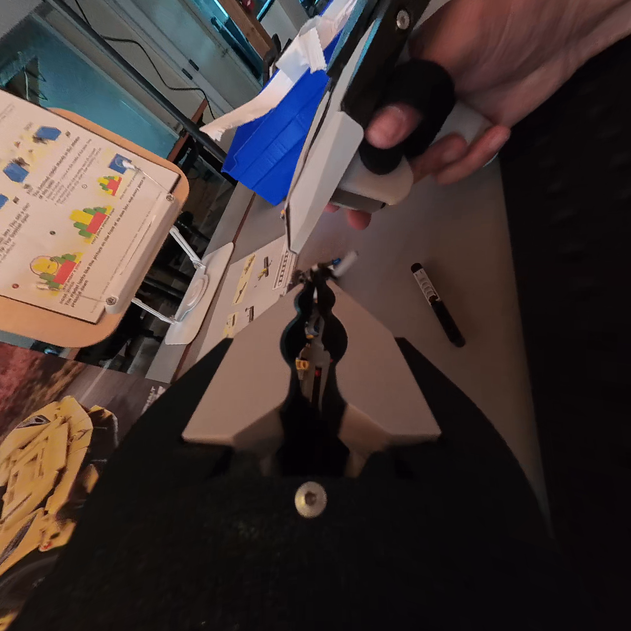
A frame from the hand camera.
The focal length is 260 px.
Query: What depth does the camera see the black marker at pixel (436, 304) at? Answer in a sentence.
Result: That's 17.8 centimeters.
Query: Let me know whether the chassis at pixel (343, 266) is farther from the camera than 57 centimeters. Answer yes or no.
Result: No.
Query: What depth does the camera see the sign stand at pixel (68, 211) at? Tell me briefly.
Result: Close to 39.0 centimeters.
